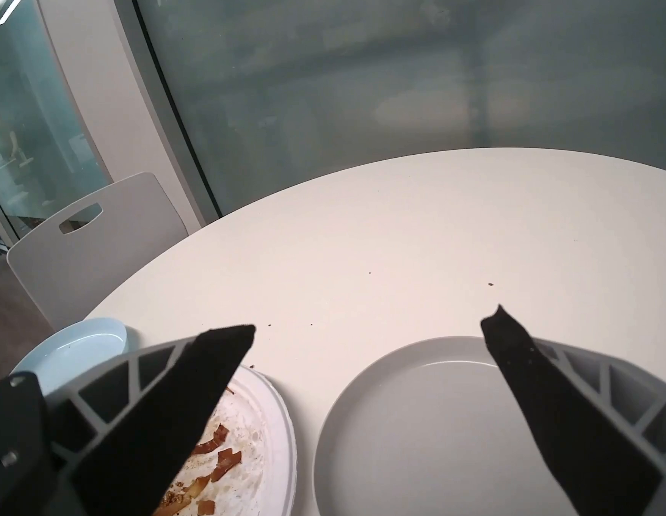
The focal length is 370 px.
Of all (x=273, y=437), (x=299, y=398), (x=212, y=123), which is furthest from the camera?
(x=212, y=123)

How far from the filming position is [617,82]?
0.57 m

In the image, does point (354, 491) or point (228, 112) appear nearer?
point (354, 491)

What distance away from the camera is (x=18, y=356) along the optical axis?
197.2 cm

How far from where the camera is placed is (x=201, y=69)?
993 mm

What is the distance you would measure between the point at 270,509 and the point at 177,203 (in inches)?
48.49

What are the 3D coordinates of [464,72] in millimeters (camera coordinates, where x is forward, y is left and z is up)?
(712, -270, 387)

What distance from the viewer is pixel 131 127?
3.868 feet

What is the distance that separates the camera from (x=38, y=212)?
281.1cm

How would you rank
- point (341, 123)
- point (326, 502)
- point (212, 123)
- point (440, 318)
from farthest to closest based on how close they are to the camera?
point (212, 123) > point (341, 123) > point (440, 318) > point (326, 502)

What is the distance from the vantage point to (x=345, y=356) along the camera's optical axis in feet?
1.11

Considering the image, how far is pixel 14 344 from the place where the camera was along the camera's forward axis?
6.894 ft

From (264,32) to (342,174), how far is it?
444mm

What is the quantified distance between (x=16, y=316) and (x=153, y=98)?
2.36 metres

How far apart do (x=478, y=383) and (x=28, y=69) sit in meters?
2.55

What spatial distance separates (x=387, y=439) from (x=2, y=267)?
4.57 meters

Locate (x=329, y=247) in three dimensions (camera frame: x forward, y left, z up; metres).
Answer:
(0.511, 0.006, 0.015)

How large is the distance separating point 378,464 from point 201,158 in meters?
1.17

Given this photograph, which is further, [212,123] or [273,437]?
[212,123]

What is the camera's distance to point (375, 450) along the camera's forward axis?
0.26 meters

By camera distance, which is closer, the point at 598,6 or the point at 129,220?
the point at 598,6

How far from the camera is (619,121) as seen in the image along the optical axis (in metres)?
0.61

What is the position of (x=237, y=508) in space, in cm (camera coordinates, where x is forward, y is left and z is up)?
(23.4, 6.5, -16.5)
